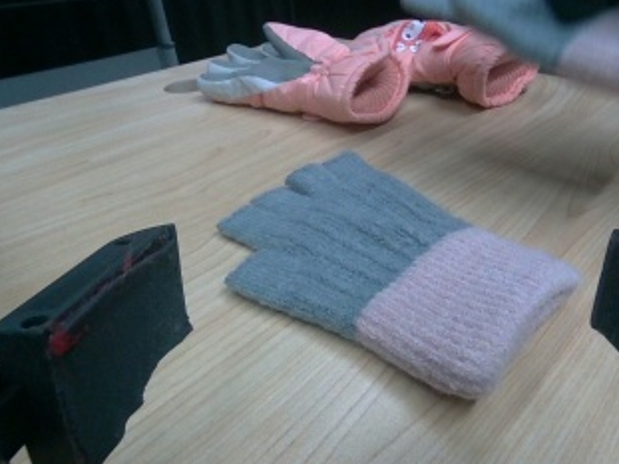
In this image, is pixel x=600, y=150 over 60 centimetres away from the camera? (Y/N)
N.
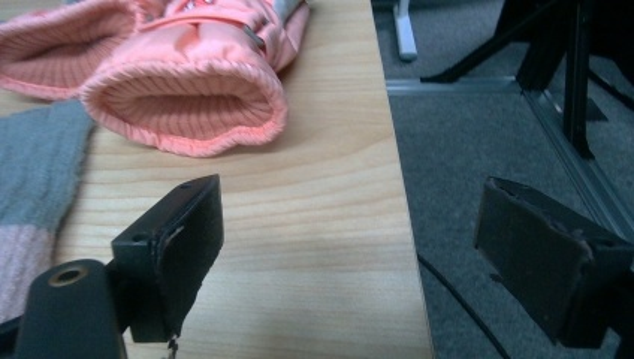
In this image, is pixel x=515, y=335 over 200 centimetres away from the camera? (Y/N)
N.
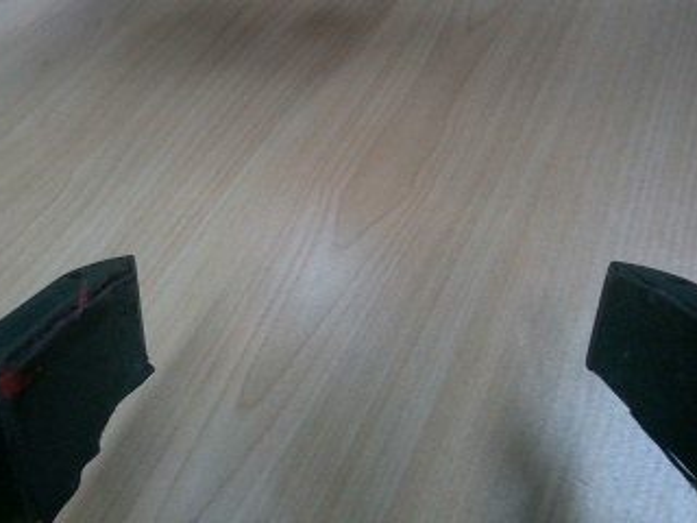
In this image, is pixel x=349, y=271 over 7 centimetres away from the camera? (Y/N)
Y.
